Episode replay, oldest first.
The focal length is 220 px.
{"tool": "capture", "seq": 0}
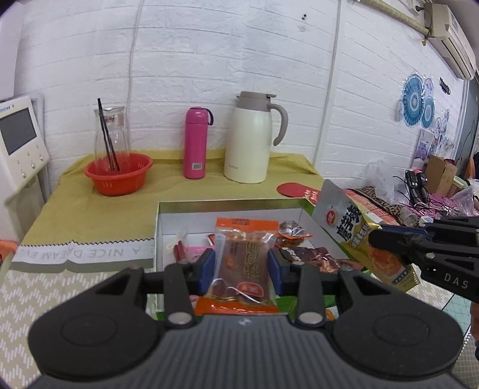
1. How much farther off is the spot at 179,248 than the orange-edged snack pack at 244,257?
168 mm
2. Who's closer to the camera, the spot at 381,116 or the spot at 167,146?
the spot at 167,146
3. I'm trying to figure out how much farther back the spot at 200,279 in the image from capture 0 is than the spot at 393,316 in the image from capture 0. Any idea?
48 mm
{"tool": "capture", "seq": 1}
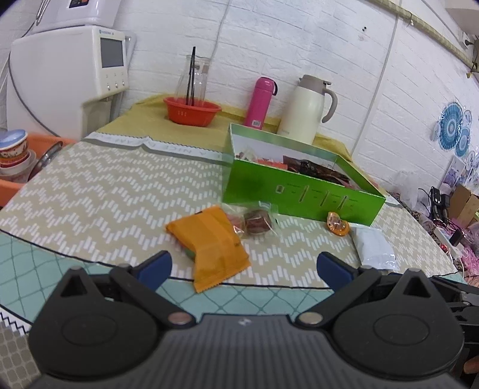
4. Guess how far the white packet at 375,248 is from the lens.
280 mm
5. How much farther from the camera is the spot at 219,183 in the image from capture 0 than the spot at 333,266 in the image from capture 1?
513 mm
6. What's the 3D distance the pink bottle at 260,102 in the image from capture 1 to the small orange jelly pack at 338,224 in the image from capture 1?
517 mm
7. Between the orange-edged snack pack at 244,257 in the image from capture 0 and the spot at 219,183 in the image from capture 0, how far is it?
484 mm
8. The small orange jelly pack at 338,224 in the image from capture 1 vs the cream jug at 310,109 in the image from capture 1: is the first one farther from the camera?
no
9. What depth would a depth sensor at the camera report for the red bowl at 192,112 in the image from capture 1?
581 mm
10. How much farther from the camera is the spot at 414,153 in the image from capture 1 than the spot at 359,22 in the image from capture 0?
330 mm
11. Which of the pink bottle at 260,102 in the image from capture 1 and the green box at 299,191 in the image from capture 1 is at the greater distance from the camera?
the pink bottle
